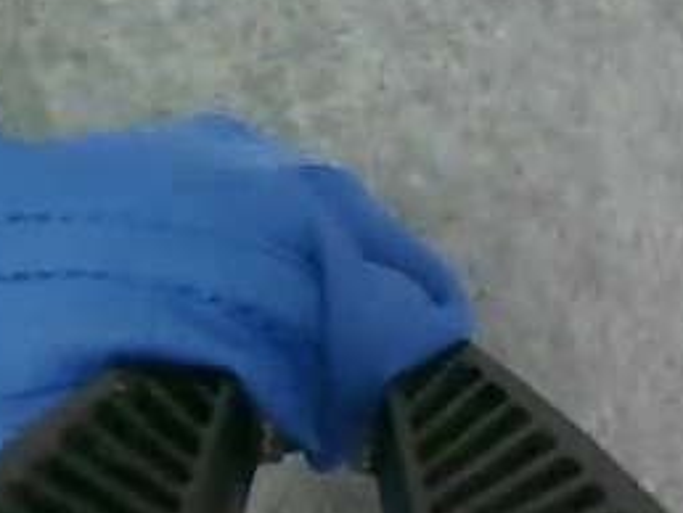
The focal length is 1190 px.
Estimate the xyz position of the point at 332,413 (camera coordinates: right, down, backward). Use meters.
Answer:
(-0.001, 0.016, -0.124)

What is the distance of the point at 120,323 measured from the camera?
12.0cm

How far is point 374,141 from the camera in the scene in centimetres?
37.7

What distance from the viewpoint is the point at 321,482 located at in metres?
0.363

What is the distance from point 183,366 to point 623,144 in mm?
333

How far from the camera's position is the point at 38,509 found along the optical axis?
3.83 inches

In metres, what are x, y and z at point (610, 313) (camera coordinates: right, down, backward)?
(0.094, 0.020, -0.420)

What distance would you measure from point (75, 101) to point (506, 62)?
0.151 metres

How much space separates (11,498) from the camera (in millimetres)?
96

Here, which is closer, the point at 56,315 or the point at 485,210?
the point at 56,315

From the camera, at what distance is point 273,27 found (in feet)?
1.188

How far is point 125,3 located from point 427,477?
0.855ft

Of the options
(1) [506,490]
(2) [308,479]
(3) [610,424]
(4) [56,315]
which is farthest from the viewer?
(3) [610,424]

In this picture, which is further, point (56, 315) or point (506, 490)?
point (56, 315)

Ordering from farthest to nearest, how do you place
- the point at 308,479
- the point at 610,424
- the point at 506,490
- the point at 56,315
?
the point at 610,424 > the point at 308,479 > the point at 56,315 > the point at 506,490

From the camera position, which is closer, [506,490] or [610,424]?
[506,490]

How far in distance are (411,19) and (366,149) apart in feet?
0.156

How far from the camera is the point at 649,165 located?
433 millimetres

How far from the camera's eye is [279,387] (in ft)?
0.400

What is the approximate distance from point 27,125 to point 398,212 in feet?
0.390

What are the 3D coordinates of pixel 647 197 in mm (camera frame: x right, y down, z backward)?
(112, -21, -431)

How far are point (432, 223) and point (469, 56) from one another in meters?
0.059

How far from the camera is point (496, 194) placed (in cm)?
39.9
